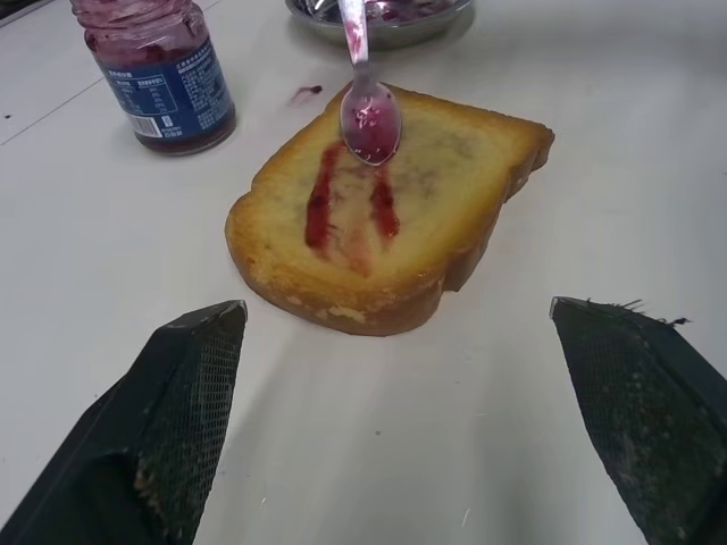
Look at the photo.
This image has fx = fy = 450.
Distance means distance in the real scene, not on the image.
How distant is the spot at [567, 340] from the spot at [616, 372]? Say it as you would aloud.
Two centimetres.

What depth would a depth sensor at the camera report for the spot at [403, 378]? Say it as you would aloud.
Sixteen centimetres.

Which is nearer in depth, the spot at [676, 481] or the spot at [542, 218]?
The spot at [676, 481].

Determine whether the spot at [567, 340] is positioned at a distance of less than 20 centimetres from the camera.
Yes.

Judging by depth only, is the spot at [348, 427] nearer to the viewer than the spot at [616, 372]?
No.

